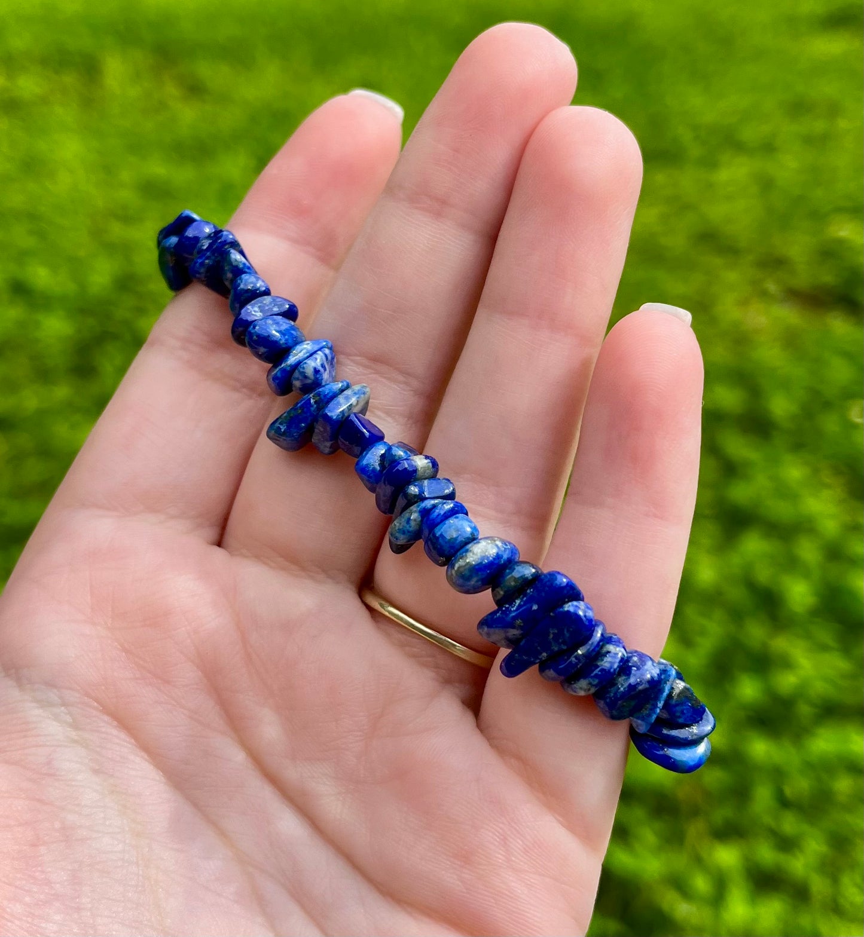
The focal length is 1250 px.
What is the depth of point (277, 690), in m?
0.153
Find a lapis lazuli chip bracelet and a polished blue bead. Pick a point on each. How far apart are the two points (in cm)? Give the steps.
Lapis lazuli chip bracelet: pixel (439, 516), depth ≈ 15.1 cm
Polished blue bead: pixel (528, 609), depth ≈ 14.5 cm
Difference in the image plane ≈ 1.5 cm
Depth difference = 15.1 - 14.5 = 0.6 cm
Total distance = √(difference in the image plane² + depth difference²) = √(1.5² + 0.6²) = 1.6 cm
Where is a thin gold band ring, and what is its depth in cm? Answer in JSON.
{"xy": [424, 630], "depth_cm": 15.5}
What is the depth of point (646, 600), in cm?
14.9
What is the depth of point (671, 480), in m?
0.150
